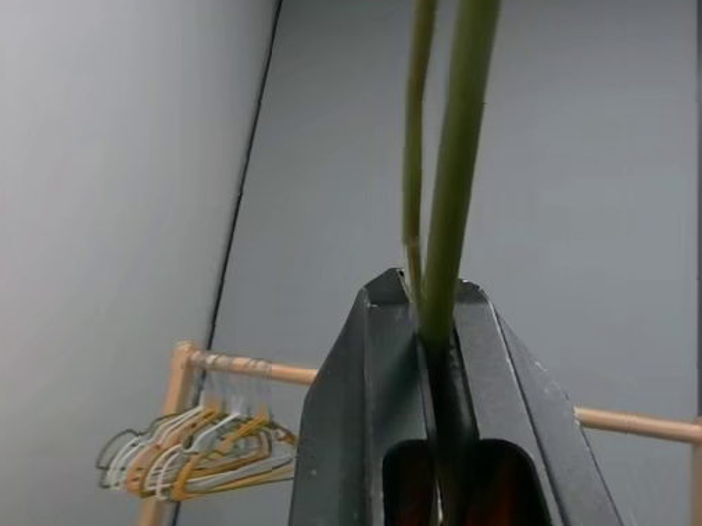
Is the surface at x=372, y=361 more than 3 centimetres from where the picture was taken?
Yes
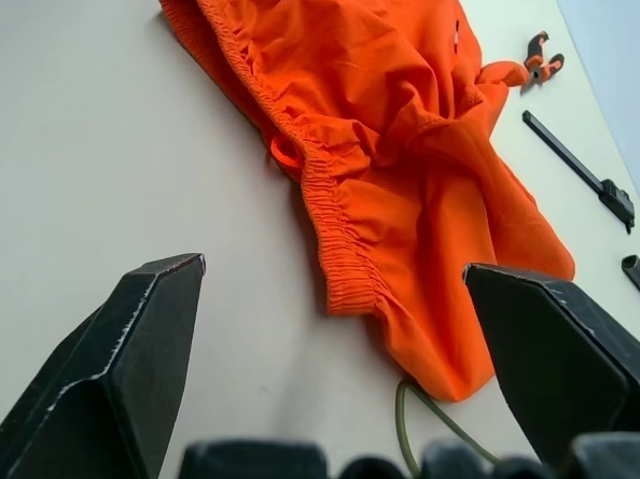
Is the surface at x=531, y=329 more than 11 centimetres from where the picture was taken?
No
